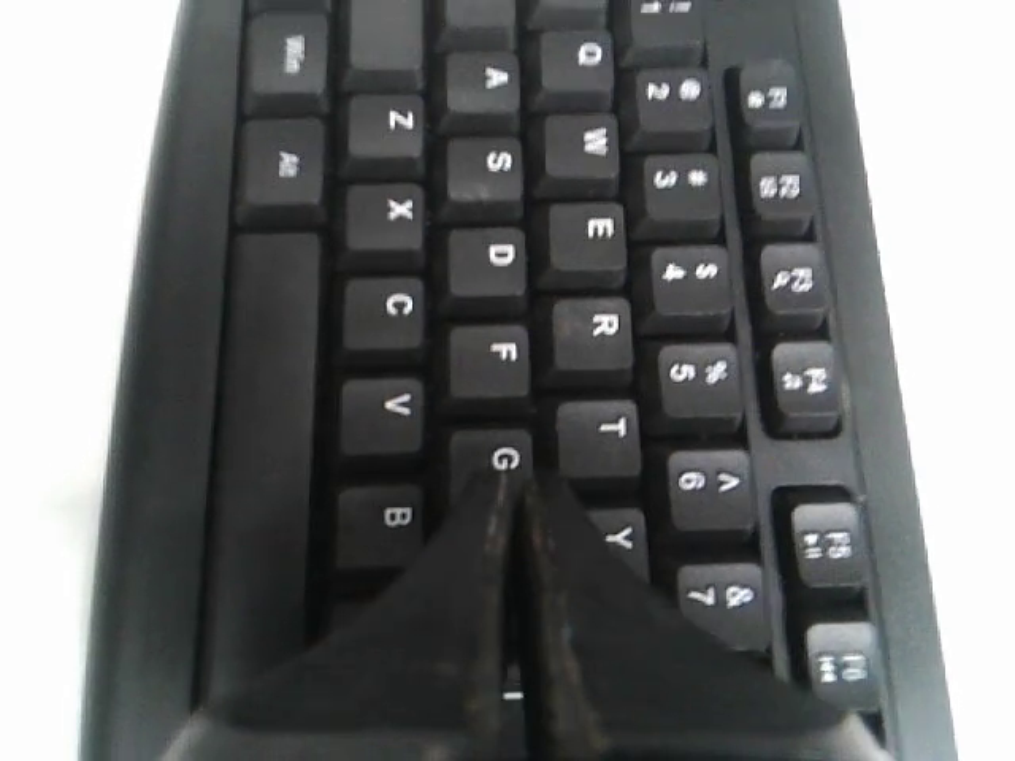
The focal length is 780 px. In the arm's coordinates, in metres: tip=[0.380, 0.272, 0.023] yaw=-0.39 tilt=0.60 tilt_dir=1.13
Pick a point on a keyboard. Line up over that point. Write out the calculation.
Keyboard: pixel (460, 237)
Spot straight below the gripper: (511, 566)
Gap right in the image ≈ -0.010 m
Gap up in the image ≈ 0.061 m
Image right, in the arm's axes = (cos(yaw), sin(yaw)) = (cos(-0.39), sin(-0.39)) = (0.925, -0.380)
Image up, in the arm's axes = (-sin(yaw), cos(yaw)) = (0.380, 0.925)
Move = gap right * image right + gap up * image up = -0.010 * (0.925, -0.380) + 0.061 * (0.380, 0.925) = (0.014, 0.060) m
Goal = tip + move = (0.380, 0.272) + (0.014, 0.060) = (0.394, 0.332) m
Distance to move = sqrt(0.014^2 + 0.060^2) = 0.062 m
Lined up before the move (within 0.02 m)? 0.062 >= 0.02, so no
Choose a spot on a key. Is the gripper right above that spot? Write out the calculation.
Key: pixel (279, 183)
Spot straight below the gripper: (511, 566)
Gap right in the image ≈ -0.045 m
Gap up in the image ≈ 0.071 m
Image right, in the arm's axes = (cos(yaw), sin(yaw)) = (cos(-0.39), sin(-0.39)) = (0.925, -0.380)
Image up, in the arm's axes = (-sin(yaw), cos(yaw)) = (0.380, 0.925)
Move = gap right * image right + gap up * image up = -0.045 * (0.925, -0.380) + 0.071 * (0.380, 0.925) = (-0.015, 0.083) m
Goal = tip + move = (0.380, 0.272) + (-0.015, 0.083) = (0.365, 0.355) m
Distance to move = sqrt((-0.015)^2 + 0.083^2) = 0.084 m
Lined up (within 0.02 m)? 0.084 >= 0.02, so no
